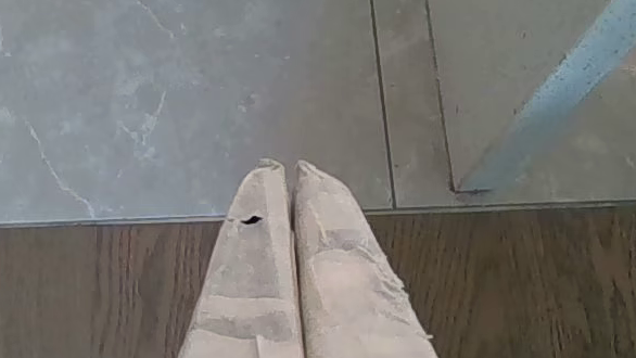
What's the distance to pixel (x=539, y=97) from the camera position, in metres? 0.550
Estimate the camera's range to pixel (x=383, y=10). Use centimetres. 81.9
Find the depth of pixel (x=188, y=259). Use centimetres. 69.0
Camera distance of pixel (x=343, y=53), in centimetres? 79.4
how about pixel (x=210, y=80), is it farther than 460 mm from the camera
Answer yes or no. Yes.
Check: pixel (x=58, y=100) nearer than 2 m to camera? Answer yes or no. Yes.
